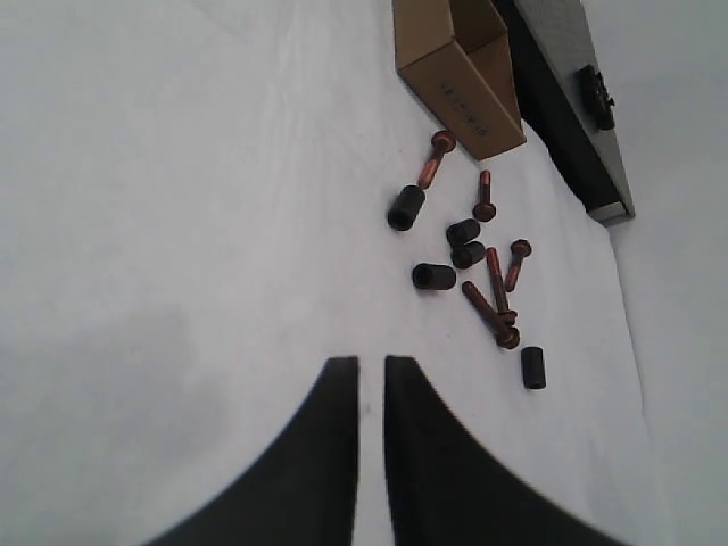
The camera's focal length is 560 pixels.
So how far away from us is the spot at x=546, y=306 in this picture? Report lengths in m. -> around 0.620 m
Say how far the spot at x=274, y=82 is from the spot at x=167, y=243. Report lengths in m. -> around 0.132 m
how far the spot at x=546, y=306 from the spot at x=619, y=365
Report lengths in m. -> around 0.289 m
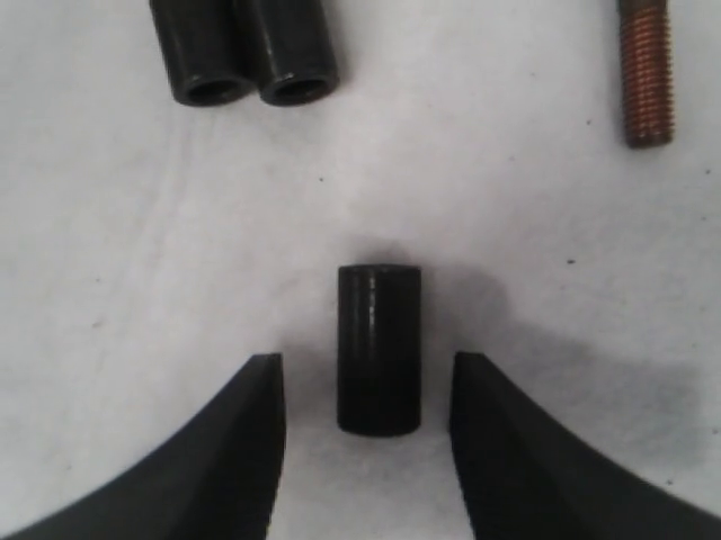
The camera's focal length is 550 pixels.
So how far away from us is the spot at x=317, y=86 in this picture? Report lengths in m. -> around 0.121 m
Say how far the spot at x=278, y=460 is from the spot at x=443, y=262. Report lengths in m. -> around 0.052 m
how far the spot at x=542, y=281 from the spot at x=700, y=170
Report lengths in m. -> around 0.038 m
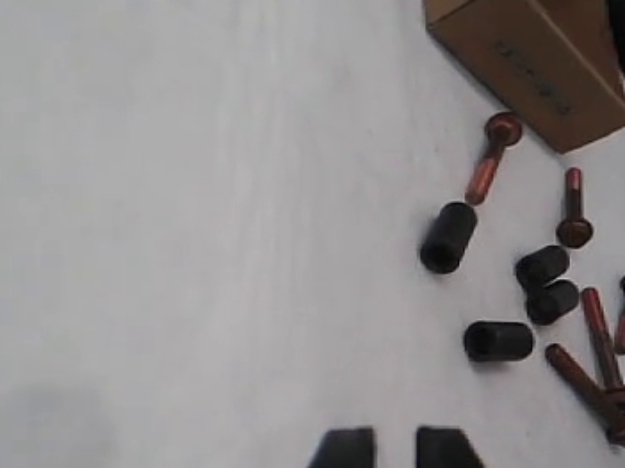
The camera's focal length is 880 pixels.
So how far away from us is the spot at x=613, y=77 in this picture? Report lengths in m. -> around 0.557 m
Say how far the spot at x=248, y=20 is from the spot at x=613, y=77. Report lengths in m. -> around 0.303 m
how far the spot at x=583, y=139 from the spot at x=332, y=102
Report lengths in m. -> around 0.241 m
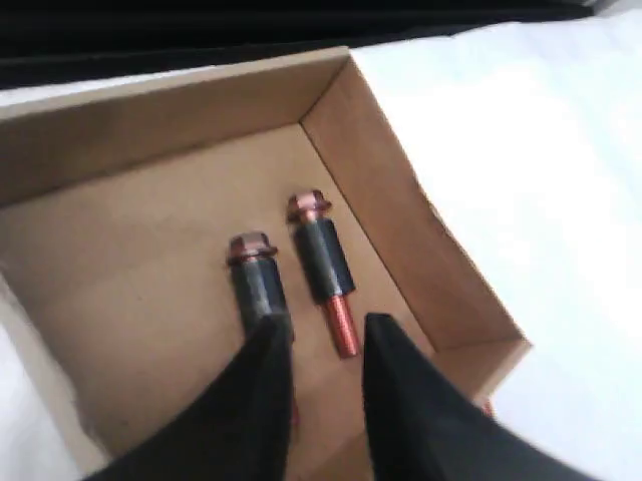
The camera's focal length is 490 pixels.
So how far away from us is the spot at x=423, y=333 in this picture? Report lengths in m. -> around 0.234 m
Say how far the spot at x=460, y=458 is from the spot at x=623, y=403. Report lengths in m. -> around 0.299 m
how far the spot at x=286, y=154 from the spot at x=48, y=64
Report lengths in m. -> around 0.106 m
